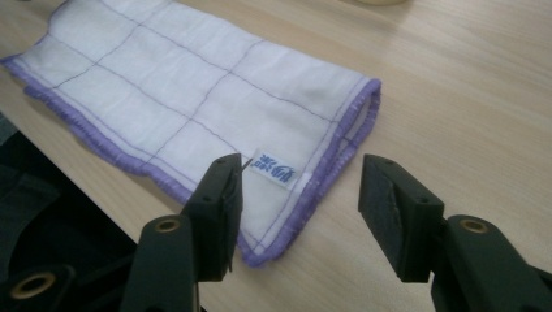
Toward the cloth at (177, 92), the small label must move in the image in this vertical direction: up.
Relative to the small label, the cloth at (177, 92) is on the left in the image.
